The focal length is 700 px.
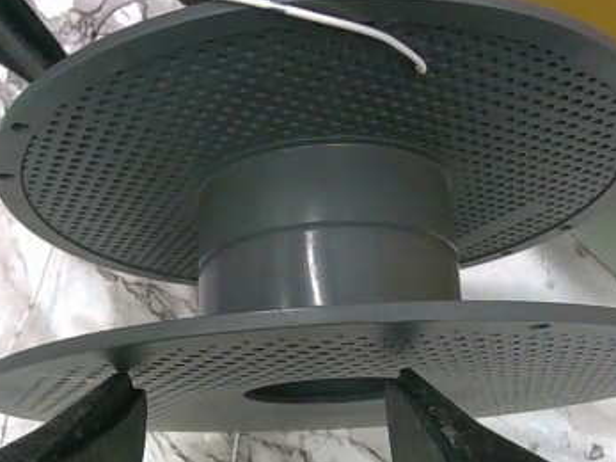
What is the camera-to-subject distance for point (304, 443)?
297mm

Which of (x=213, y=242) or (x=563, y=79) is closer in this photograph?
(x=563, y=79)

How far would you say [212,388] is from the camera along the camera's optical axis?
169 mm

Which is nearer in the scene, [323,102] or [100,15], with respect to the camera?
[323,102]

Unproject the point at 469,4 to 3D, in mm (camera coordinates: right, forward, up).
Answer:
(31, 139, 43)

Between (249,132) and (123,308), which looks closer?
(249,132)

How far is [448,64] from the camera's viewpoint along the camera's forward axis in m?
0.15

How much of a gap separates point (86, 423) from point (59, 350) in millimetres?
27

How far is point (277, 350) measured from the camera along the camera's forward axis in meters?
0.14

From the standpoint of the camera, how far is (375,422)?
266 mm

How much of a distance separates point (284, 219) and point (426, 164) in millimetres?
42

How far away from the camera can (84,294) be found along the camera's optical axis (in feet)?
1.08

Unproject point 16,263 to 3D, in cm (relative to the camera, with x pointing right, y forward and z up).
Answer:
(-14.3, 33.8, -1.6)

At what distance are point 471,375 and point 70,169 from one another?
0.12m

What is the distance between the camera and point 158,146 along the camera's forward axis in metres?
0.17

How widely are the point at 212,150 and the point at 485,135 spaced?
0.226 feet

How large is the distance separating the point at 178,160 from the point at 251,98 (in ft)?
0.10

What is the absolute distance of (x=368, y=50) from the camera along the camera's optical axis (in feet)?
0.49

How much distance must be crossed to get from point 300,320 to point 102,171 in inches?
3.45

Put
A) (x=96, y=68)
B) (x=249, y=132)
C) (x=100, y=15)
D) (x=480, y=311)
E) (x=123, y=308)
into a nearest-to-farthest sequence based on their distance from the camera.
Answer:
(x=480, y=311)
(x=96, y=68)
(x=249, y=132)
(x=123, y=308)
(x=100, y=15)

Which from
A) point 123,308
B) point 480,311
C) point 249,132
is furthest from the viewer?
point 123,308

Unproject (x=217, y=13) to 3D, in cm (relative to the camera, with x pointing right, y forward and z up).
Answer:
(-1.8, 13.8, 4.2)

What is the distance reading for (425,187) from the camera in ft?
0.60
